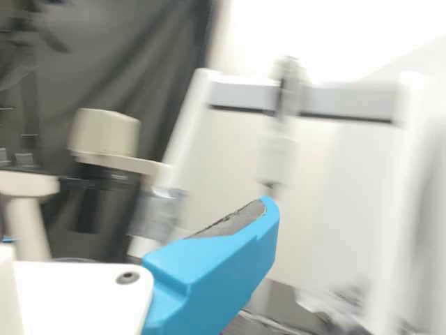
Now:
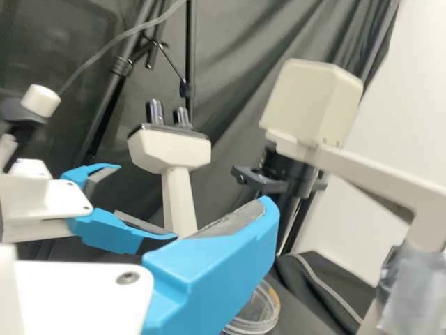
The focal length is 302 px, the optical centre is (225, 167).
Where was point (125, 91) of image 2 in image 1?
out of view
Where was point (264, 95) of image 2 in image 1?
hidden
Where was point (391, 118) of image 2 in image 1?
[219, 150]
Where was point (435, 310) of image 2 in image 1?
[155, 216]
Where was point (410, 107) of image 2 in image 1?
[228, 141]
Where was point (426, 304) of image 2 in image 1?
[151, 215]
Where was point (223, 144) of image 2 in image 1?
hidden
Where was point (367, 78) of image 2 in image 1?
hidden
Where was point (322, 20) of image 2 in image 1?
[155, 82]
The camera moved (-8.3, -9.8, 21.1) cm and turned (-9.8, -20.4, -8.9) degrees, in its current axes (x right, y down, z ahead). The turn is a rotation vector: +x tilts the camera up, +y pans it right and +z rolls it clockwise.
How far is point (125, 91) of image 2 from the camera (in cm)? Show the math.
Same point in image 1: out of view, so can't triangulate
Depth by eye ≈ 80.4 cm
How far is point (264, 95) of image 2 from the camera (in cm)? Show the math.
Same point in image 1: hidden, so can't triangulate
Depth by eye ≈ 101.9 cm
